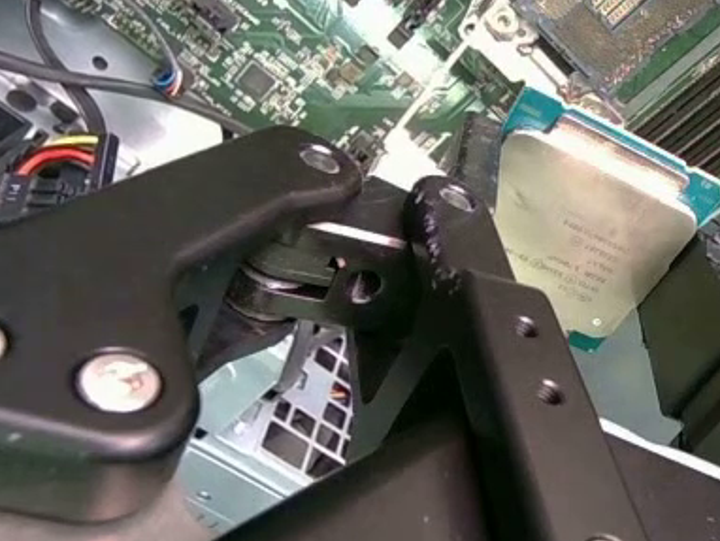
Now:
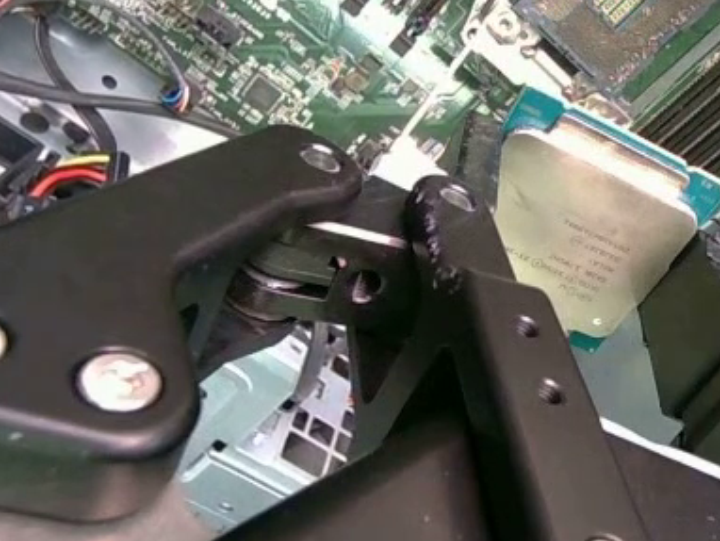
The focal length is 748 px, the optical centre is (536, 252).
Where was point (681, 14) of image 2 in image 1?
[678, 18]
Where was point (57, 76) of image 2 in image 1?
[47, 54]
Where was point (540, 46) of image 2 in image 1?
[536, 44]
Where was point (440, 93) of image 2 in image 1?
[435, 87]
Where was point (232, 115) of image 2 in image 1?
[224, 101]
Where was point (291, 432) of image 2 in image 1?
[272, 422]
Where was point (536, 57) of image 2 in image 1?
[532, 55]
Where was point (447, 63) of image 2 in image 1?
[443, 57]
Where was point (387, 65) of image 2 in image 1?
[383, 56]
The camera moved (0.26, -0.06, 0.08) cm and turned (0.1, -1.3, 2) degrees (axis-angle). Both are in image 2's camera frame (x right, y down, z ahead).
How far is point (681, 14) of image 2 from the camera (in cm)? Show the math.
In image 1: (678, 18)
Lens distortion: small
With the camera's turn undone = (678, 18) rotated by (-0.1, 1.3, -2) degrees = (687, 13)
Parallax in x = 687 - 681 = 6 px, too small to triangulate
Depth by eye ≈ 26.5 cm
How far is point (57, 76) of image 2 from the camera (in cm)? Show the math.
In image 1: (47, 54)
Lens distortion: small
With the camera's turn undone = (47, 54) rotated by (-0.1, 1.3, -2) degrees = (65, 75)
Parallax in x = 65 - 57 = 8 px, too small to triangulate
Depth by eye ≈ 27.4 cm
